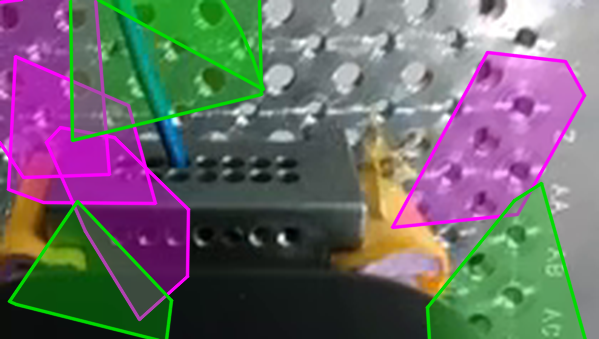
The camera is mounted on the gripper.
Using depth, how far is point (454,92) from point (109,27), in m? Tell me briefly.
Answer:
roughly 0.105 meters
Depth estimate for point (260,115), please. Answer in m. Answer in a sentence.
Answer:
It's 0.259 meters away.
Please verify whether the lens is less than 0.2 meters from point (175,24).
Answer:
No
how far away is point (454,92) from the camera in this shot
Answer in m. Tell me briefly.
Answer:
Close to 0.261 meters.
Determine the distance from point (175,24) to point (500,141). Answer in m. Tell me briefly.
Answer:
About 0.104 meters, straight-line.
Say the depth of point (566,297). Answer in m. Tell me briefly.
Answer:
Looks like 0.282 meters.
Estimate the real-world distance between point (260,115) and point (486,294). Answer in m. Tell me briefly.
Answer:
Roughly 0.092 meters in a straight line.
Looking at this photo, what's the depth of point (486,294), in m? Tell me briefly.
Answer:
0.280 meters.
